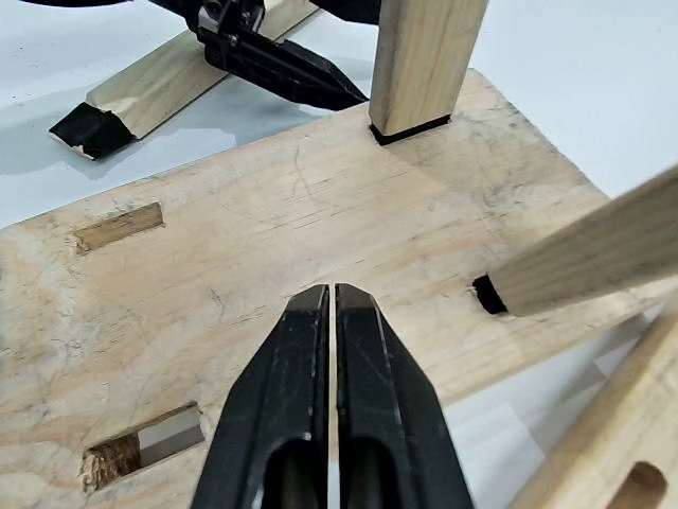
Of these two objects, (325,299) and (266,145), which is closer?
(325,299)

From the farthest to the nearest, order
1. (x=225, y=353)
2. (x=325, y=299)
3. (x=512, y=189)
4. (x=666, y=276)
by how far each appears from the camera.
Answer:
(x=512, y=189) > (x=225, y=353) > (x=325, y=299) > (x=666, y=276)

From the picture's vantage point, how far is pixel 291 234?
135 mm

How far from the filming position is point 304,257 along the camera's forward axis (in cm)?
13.0

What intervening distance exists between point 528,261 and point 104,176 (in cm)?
22.7

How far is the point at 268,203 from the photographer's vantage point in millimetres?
142

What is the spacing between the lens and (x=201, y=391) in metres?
0.109

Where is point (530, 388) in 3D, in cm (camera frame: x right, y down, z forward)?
(7.8, 4.5, 12.9)

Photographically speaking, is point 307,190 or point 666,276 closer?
point 666,276

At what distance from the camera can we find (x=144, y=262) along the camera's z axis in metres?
0.132

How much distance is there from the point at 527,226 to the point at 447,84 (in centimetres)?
6.9

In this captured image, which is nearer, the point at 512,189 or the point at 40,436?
the point at 40,436

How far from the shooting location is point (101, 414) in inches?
4.20

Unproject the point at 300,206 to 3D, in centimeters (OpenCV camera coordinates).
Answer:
(-1.5, -3.0, 14.1)

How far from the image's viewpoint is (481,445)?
12.1cm

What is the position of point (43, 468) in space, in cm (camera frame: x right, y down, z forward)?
(-9.2, 6.1, 10.0)

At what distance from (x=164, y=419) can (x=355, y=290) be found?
0.078 m

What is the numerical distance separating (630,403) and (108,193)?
22.0 centimetres

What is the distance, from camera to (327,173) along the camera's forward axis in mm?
148

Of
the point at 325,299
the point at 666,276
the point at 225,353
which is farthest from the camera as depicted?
the point at 225,353

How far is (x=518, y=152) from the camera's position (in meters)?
0.149

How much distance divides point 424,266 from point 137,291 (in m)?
0.113

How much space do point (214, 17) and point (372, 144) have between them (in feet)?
0.347
